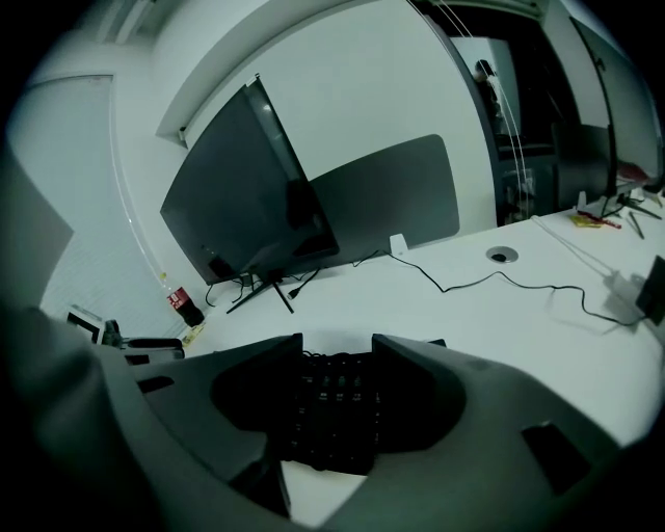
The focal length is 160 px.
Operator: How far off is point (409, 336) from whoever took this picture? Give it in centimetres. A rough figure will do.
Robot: Around 20 centimetres
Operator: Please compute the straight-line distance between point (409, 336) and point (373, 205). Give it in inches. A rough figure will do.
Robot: Around 11 inches
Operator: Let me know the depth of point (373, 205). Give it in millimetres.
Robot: Around 349 millimetres
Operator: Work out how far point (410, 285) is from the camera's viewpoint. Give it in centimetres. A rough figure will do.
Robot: Around 28 centimetres
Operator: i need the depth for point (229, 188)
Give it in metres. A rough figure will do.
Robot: Around 0.28 metres
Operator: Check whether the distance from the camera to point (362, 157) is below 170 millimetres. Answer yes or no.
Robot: No
